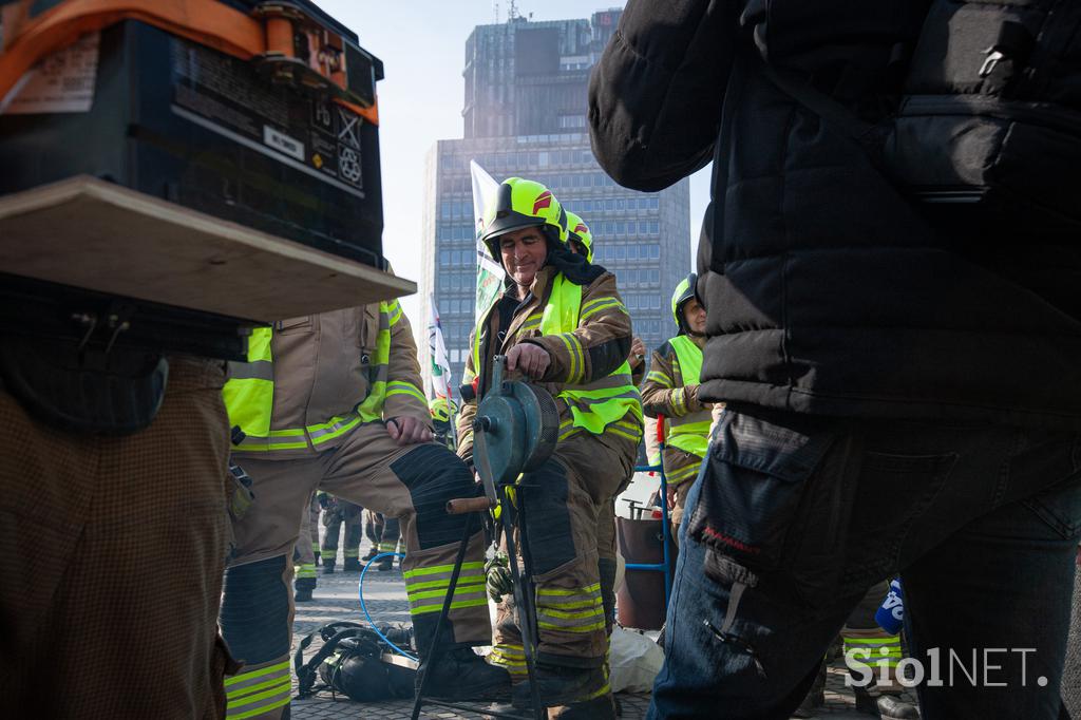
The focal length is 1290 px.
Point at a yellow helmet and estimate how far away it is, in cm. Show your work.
Position in the image: (523, 212)
Opposite edges: (485, 220), (561, 206)
Size in pixels = √((561 − 485)² + (220 − 206)²) = 77 px
Physical size ≈ 28.7 cm
Distance from the camera = focal length × physical size / size in pixels = 1290 × 28.7 / 77 = 480.8 cm
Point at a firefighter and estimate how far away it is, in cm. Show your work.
Position in the image: (592, 437)
Opposite edges: (541, 186), (575, 714)
Size in pixels = √((575 − 541)² + (714 − 186)²) = 529 px
Physical size ≈ 181.0 cm
Distance from the camera = focal length × physical size / size in pixels = 1290 × 181.0 / 529 = 441.4 cm
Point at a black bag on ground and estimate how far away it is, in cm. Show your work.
Position in the image: (354, 664)
Opposite edges: (294, 658), (415, 671)
Size in pixels = √((415 − 294)² + (671 − 658)²) = 122 px
Physical size ≈ 44.7 cm
Distance from the camera = focal length × physical size / size in pixels = 1290 × 44.7 / 122 = 472.6 cm
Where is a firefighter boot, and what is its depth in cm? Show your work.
Position in the image: (566, 688)
Opposite edges: (514, 686), (610, 693)
Size in pixels = √((610 − 514)² + (693 − 686)²) = 96 px
Physical size ≈ 30.3 cm
Distance from the camera = focal length × physical size / size in pixels = 1290 × 30.3 / 96 = 407.2 cm
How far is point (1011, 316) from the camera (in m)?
2.51
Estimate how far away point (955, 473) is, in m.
2.53
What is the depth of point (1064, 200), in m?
2.46
